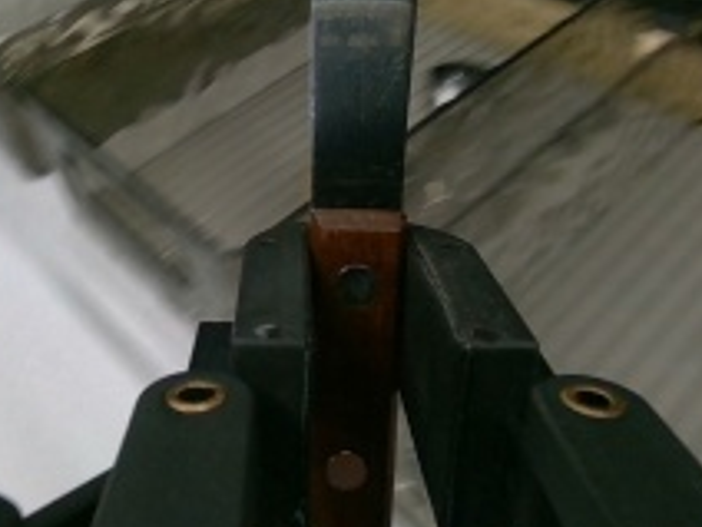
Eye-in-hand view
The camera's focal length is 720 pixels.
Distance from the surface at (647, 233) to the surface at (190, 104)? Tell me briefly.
Roughly 22.4 cm.

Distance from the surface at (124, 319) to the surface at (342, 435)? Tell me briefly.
Roughly 22.7 cm.

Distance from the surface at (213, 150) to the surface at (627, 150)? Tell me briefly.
Roughly 19.3 cm.

